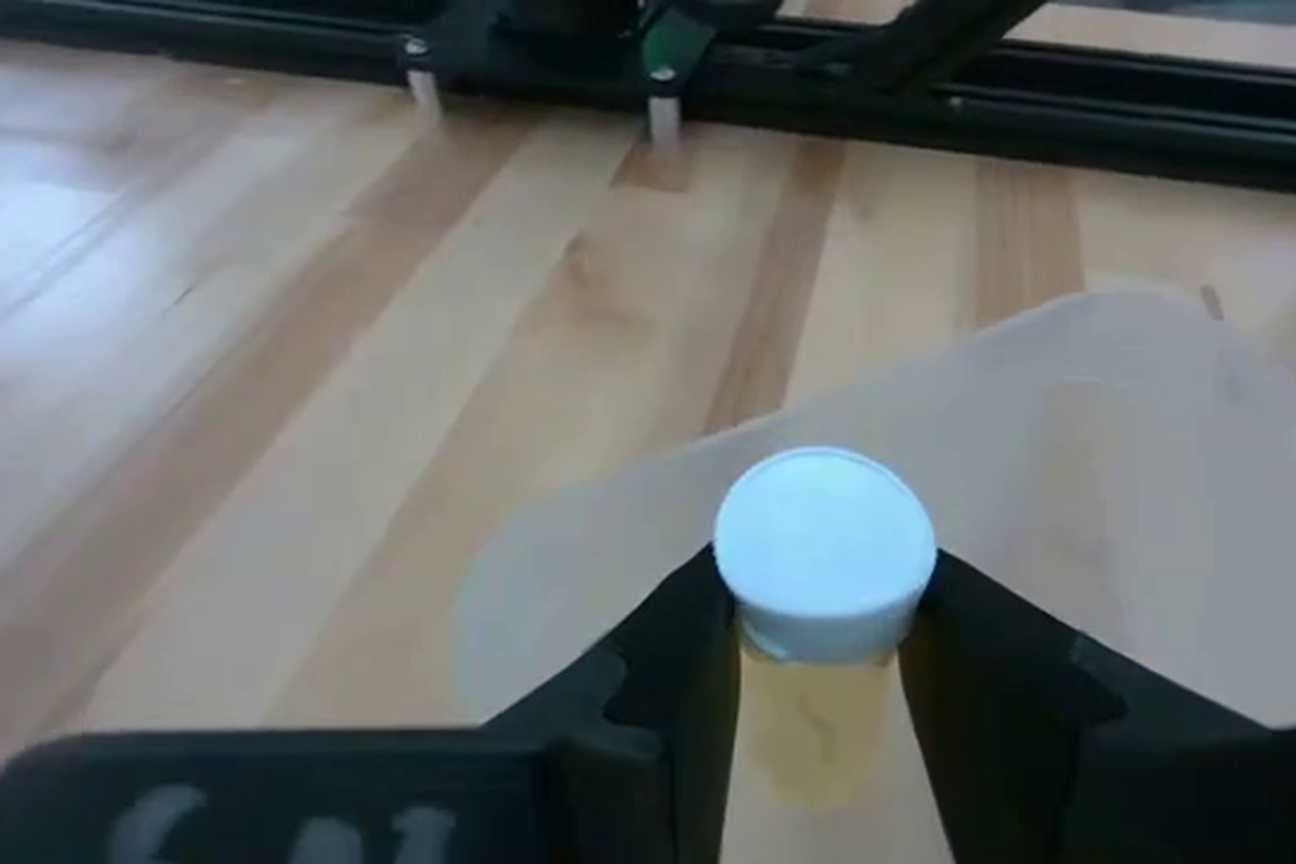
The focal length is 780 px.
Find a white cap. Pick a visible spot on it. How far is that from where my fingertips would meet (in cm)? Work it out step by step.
Where the fingertips would meet: at (813, 576), depth ≈ 11.0 cm
White cap: at (822, 526), depth ≈ 9.4 cm
Forward = object depth - fingertip depth = 9.4 - 11.0 = -1.6 cm
Right of the fingertips ≈ 0.0 cm
Down from the fingertips ≈ -0.9 cm
Total distance = √(forward² + right² + down²) = √((-1.6)² + 0.0² + (-0.9)²) = 1.8 cm
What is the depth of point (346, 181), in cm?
29.9
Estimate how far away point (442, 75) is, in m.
0.324
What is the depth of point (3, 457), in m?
0.203
